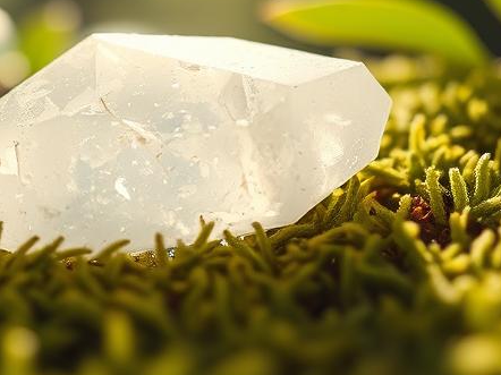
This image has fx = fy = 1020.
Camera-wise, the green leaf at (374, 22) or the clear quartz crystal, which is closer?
The clear quartz crystal is closer to the camera.

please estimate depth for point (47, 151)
Its depth is about 10.7cm.

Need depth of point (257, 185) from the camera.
10.5cm from the camera.

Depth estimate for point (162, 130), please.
That's 10.7cm.

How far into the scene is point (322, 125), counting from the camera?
Looks like 10.8cm.

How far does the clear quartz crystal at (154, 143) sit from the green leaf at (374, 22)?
It's about 6.2cm.

